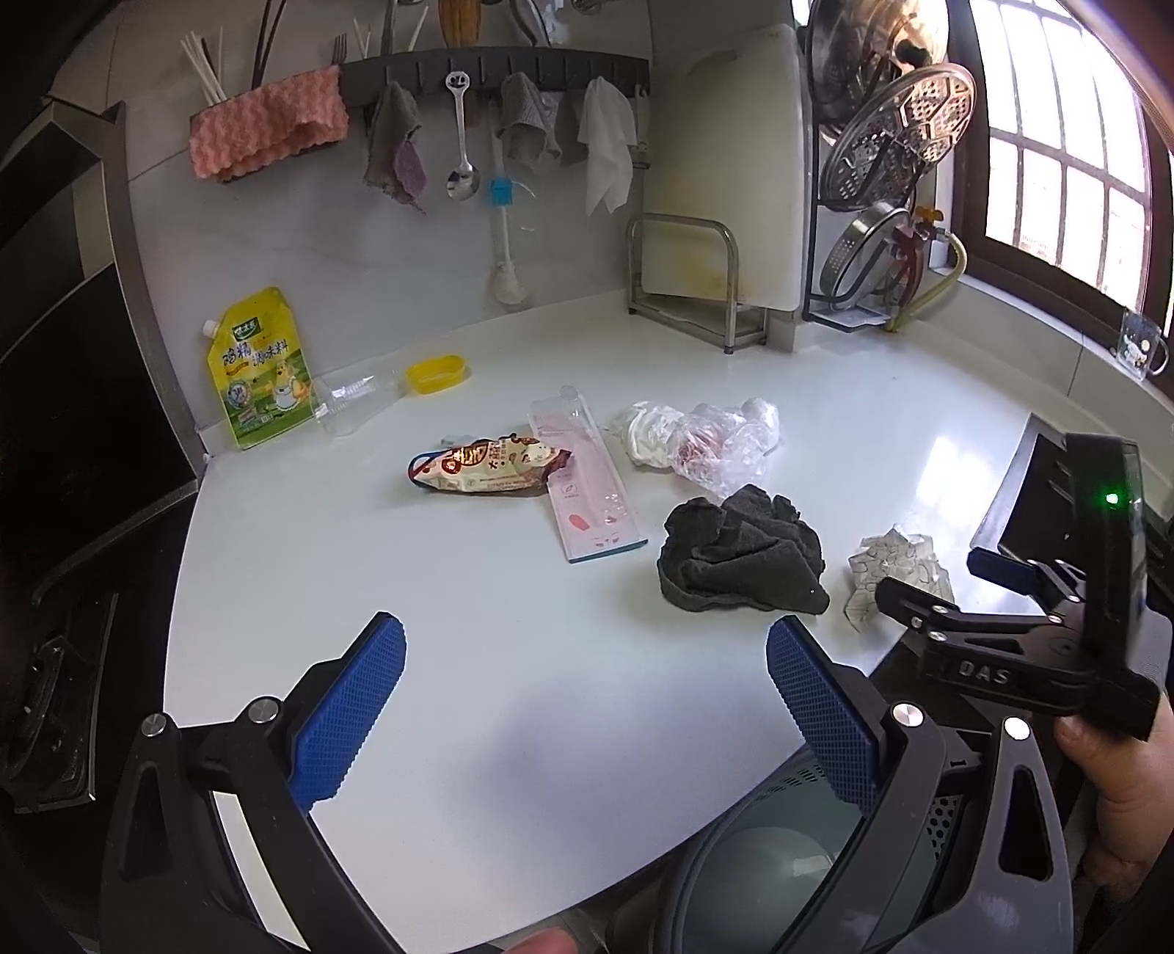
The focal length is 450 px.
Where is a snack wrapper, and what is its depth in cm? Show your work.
Location: (485, 467)
Opposite edges: (488, 439), (488, 495)
Apparent size = 495 - 439 = 56 px
Physical size ~ 4.3 cm
Distance = focal length * physical size / apparent size = 450 * 4.3 / 56 = 34.6 cm
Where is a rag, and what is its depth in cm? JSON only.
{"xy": [742, 551], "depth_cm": 24.9}
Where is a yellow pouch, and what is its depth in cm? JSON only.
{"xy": [257, 368], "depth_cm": 42.9}
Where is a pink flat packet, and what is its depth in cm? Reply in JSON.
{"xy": [588, 478], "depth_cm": 34.2}
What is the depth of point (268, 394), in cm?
44.3
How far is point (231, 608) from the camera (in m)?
0.257
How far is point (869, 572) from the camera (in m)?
0.231
